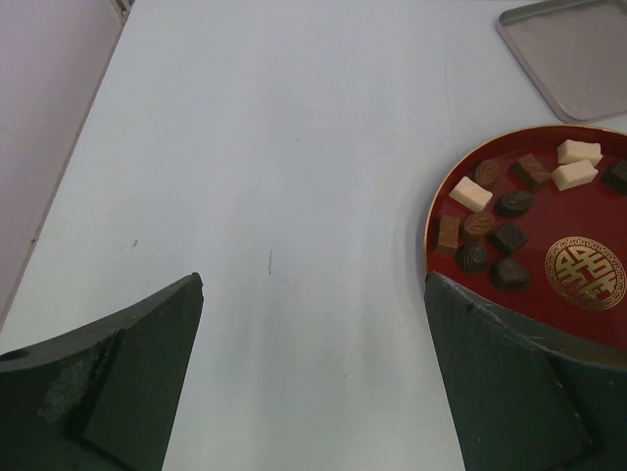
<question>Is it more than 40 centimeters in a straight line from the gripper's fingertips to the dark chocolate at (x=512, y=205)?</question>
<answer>No.</answer>
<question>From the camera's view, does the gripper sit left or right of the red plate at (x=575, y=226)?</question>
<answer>Left.</answer>
